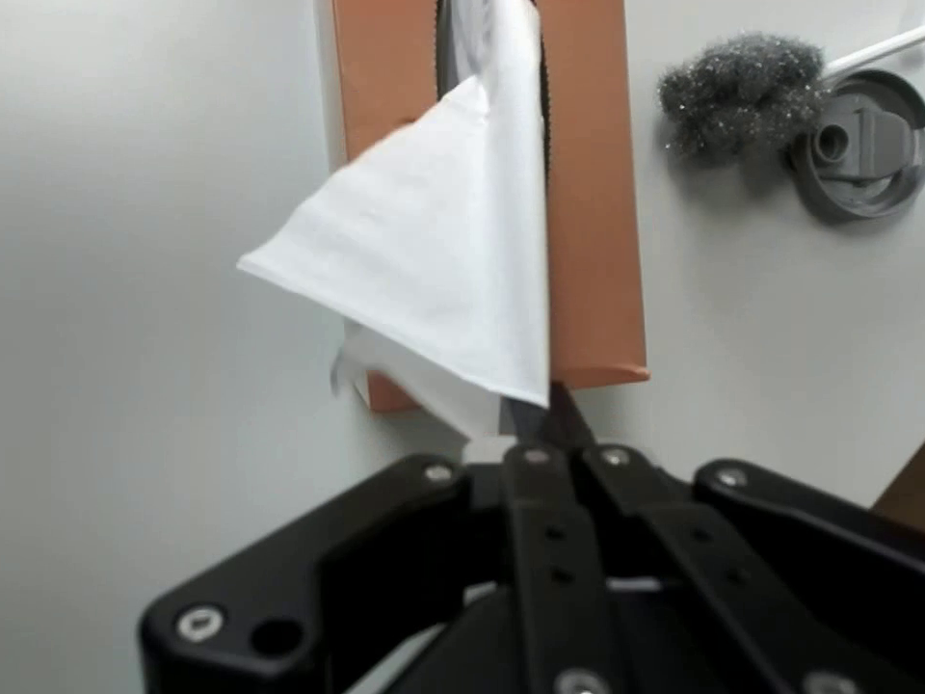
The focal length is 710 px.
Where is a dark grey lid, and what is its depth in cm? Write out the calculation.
Position in the image: (861, 157)
Opposite edges: (853, 74), (870, 218)
Span in the image = sqrt((870 - 853)^2 + (218 - 74)^2) = 145 px
Physical span ≈ 8.5 cm
Depth = focal length * physical span / span in the image = 710 * 8.5 / 145 = 41.6 cm
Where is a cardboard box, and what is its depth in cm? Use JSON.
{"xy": [378, 35], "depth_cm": 26.3}
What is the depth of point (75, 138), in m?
0.365
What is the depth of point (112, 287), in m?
0.371
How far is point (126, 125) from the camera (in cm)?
36.9
